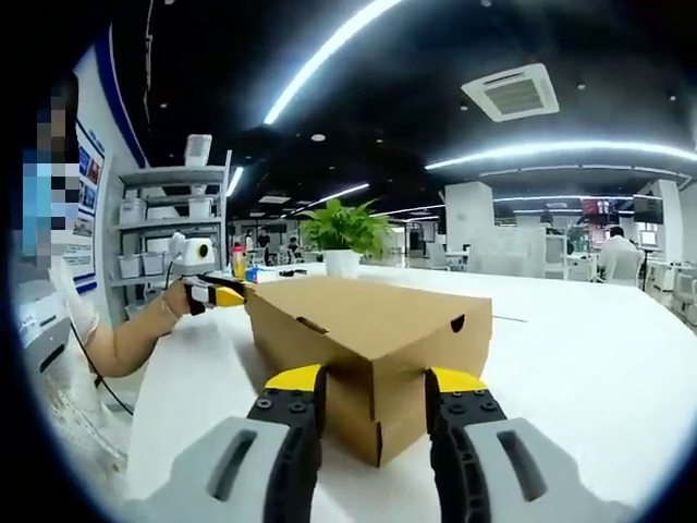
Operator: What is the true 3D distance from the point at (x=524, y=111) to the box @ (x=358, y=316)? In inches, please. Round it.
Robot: 120 in
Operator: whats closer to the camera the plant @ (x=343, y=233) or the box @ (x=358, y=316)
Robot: the box
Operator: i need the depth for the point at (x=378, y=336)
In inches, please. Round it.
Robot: 4 in
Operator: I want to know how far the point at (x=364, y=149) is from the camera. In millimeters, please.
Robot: 3517 mm
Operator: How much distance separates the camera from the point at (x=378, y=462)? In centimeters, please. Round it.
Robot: 10 cm
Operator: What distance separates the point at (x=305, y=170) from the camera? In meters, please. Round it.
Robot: 4.20 m
